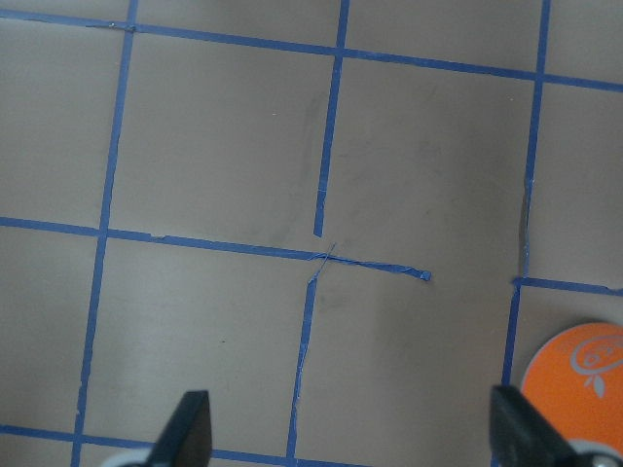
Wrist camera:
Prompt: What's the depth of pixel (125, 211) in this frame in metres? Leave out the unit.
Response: 0.519

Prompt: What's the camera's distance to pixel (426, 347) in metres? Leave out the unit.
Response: 0.524

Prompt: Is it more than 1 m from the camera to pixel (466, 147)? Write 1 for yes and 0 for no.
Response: 0

